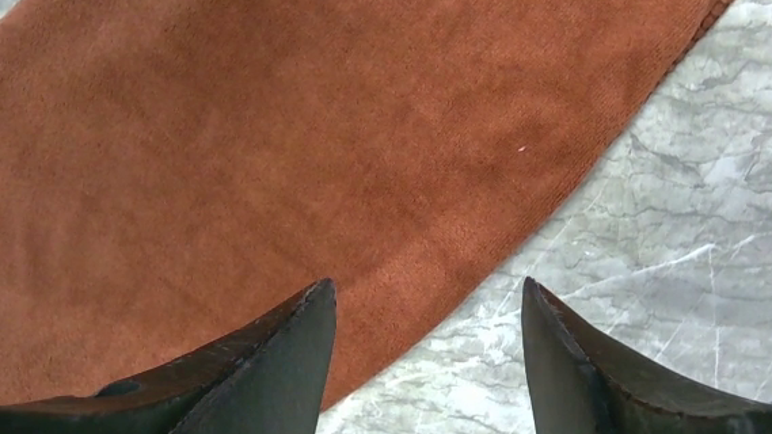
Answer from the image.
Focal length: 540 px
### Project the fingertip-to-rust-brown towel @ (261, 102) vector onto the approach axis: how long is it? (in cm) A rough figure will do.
11 centimetres

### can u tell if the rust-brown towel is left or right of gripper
left

